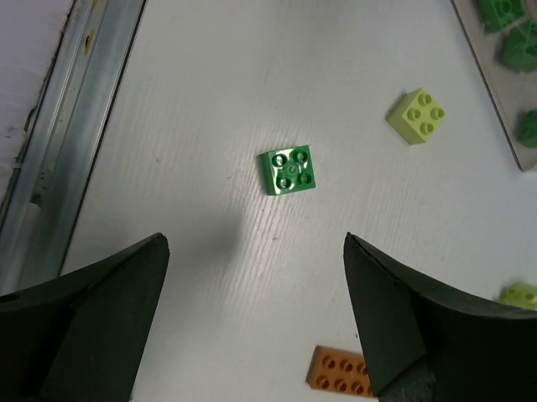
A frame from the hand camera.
narrower than 5.2 centimetres, the small green brick @ (x=288, y=167)?
(A) No
(B) Yes
Answer: B
What depth would a depth sensor at the camera report for the small green brick @ (x=288, y=167)?
(A) 23.3 centimetres
(B) 5.2 centimetres
(C) 8.6 centimetres
(D) 14.2 centimetres
Answer: A
What's the distance between the orange brick @ (x=338, y=372) and the small green brick @ (x=288, y=167)?
(A) 31.5 centimetres
(B) 16.8 centimetres
Answer: B
